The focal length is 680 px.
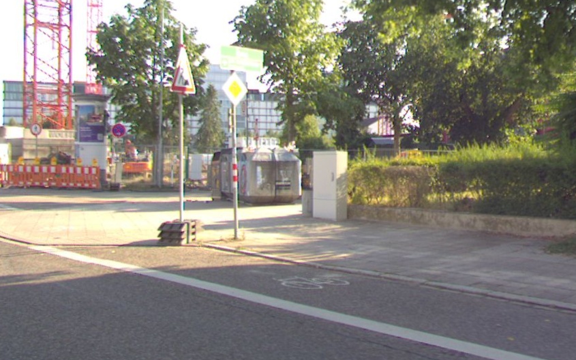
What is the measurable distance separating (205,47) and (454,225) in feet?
79.6

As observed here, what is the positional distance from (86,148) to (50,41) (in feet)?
35.9

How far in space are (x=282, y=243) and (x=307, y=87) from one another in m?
12.9

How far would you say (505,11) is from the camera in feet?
39.4

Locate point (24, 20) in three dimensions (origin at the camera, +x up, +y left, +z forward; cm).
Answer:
(897, 1479, 4193)

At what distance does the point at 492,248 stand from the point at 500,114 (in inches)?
697

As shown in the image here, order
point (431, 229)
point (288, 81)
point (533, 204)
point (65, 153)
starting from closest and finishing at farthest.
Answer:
point (533, 204) < point (431, 229) < point (288, 81) < point (65, 153)

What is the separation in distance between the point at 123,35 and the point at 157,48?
8.78 ft

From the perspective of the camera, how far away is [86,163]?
33.2m

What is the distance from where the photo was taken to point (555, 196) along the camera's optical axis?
10.9 m

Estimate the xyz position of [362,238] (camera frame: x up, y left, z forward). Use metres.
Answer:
(-1.01, -1.35, 12.16)

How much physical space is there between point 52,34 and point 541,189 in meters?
36.7

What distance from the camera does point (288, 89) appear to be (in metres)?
24.6

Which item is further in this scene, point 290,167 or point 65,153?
point 65,153

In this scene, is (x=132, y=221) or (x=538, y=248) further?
(x=132, y=221)

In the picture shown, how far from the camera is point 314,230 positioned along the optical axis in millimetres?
13368

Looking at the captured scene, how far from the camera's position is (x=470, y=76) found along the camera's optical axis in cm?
2595

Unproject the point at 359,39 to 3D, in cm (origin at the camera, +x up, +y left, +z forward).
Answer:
(748, -395, 3703)

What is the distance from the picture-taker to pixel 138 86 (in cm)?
3270

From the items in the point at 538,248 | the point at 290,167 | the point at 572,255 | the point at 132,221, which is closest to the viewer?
the point at 572,255

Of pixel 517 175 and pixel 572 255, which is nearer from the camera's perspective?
pixel 572 255

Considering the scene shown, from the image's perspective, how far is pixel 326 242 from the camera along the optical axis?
1163cm

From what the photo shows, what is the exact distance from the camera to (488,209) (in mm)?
12028
